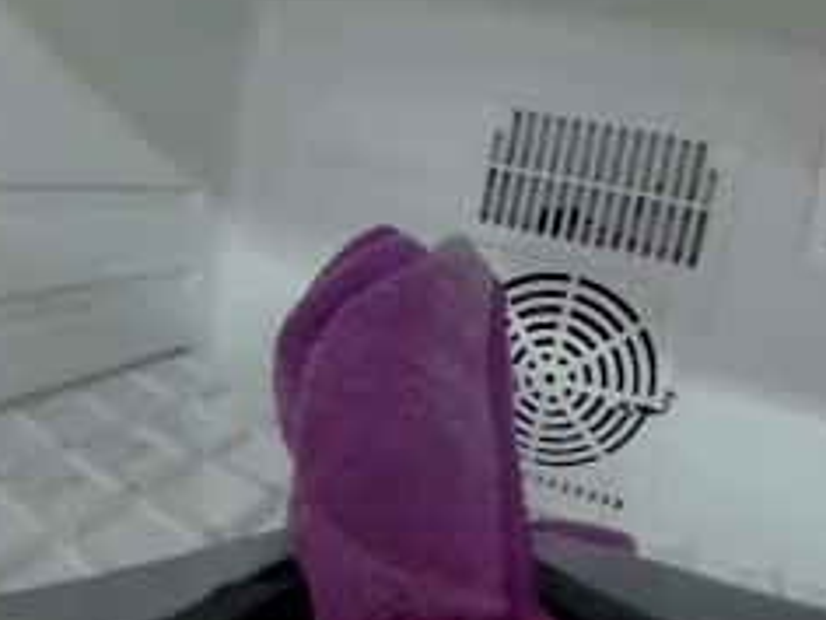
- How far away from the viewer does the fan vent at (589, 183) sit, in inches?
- About 7.3in
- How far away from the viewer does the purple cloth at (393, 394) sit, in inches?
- About 3.8in
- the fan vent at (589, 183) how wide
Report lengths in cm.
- About 4.6cm
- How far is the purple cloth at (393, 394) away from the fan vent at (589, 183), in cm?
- About 12.5cm
